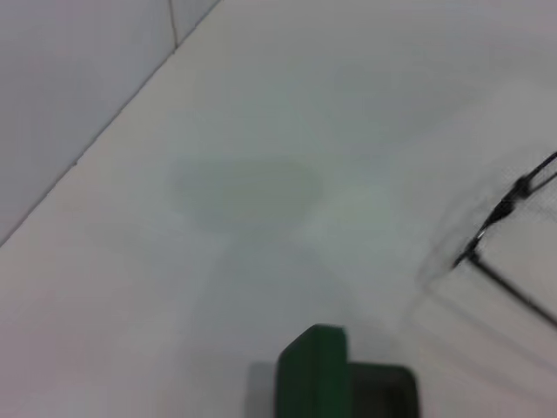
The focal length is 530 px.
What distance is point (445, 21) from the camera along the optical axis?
1.591 feet

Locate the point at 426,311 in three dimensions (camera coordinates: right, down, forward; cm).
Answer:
(9.7, 6.3, 33.6)

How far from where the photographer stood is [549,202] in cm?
38.4

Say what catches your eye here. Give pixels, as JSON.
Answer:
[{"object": "glasses", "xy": [513, 196]}, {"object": "case", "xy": [318, 375]}]

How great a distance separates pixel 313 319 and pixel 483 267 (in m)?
0.12

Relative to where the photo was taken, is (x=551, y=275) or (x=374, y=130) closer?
(x=551, y=275)

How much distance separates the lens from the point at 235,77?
17.07 inches

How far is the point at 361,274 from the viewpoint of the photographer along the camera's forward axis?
0.35 metres

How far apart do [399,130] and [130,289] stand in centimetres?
23.3

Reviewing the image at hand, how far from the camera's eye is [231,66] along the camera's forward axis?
44.0 centimetres

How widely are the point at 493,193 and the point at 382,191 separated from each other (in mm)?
80

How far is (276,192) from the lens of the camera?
37.8 cm

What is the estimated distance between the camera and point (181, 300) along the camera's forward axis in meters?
0.33

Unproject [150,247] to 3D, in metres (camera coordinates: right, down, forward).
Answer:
(-0.080, 0.024, 0.350)

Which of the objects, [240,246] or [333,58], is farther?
[333,58]

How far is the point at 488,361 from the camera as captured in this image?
0.32 meters

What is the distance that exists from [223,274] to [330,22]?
0.860 feet

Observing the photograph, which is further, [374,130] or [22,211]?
[374,130]
